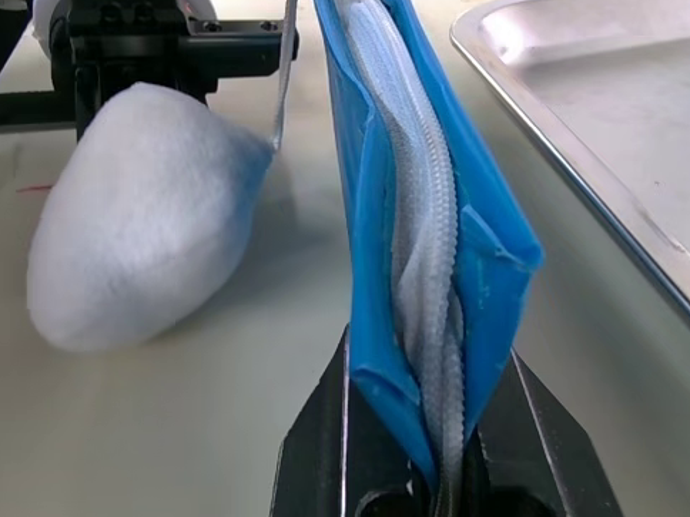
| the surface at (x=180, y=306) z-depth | 0.146 metres |
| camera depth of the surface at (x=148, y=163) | 0.139 metres |
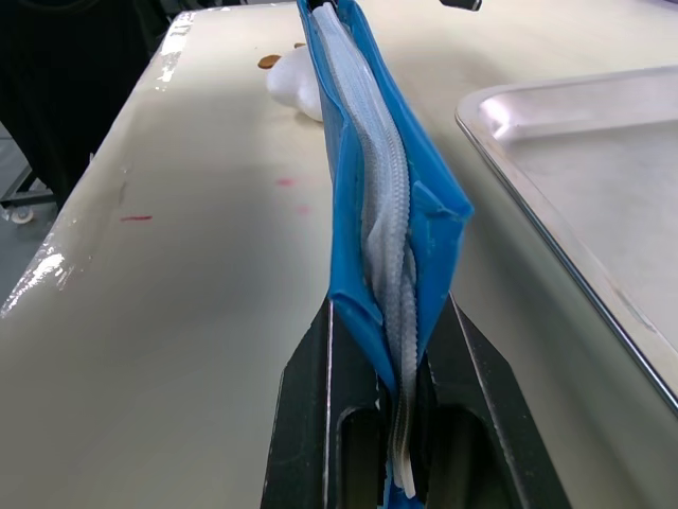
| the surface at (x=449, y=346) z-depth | 0.066 metres |
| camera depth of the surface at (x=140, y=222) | 0.220 metres |
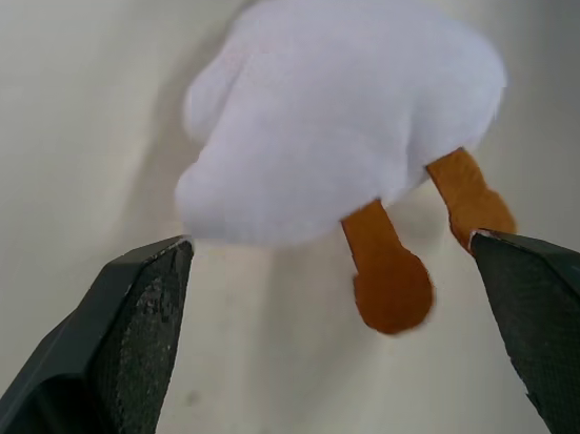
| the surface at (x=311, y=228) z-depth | 0.113 metres |
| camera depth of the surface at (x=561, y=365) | 0.071 metres |
